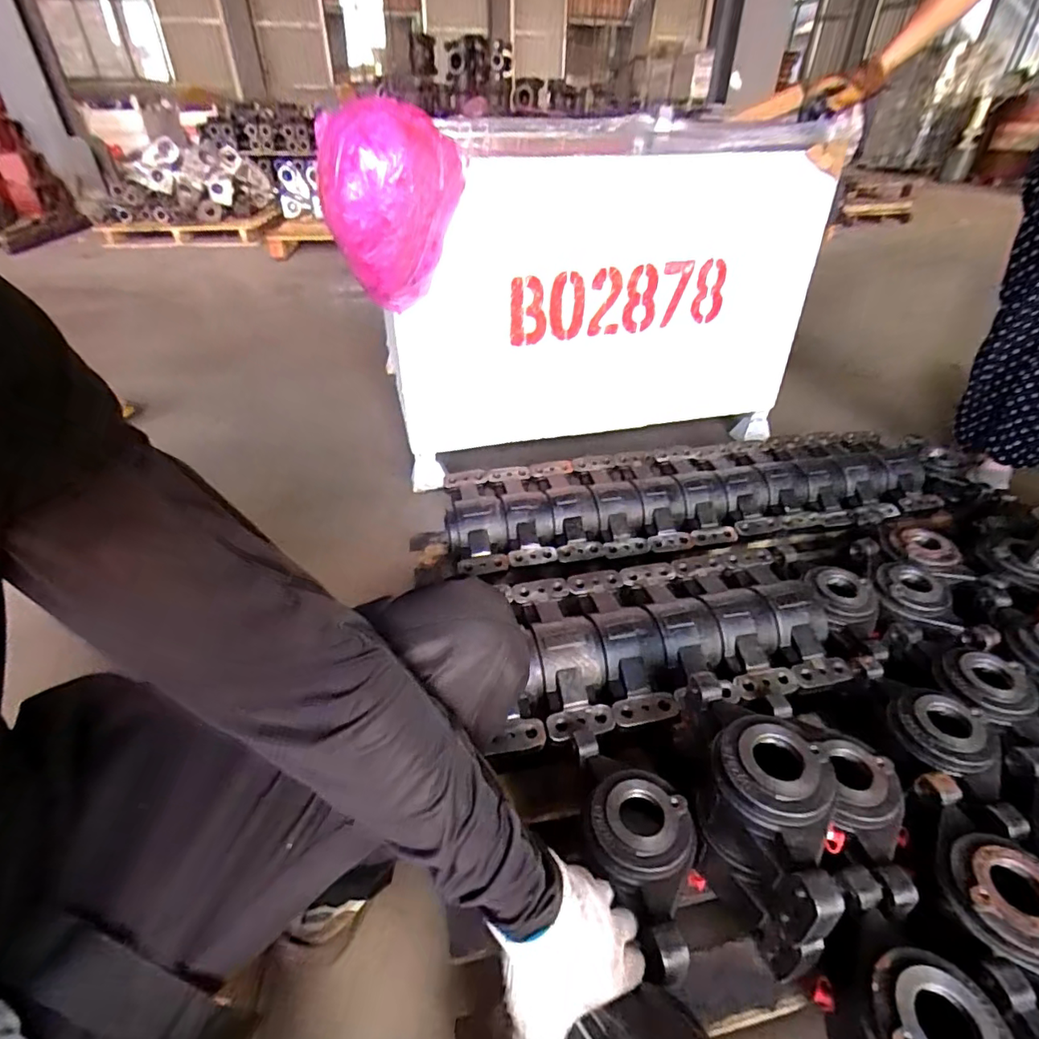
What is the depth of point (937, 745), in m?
0.61
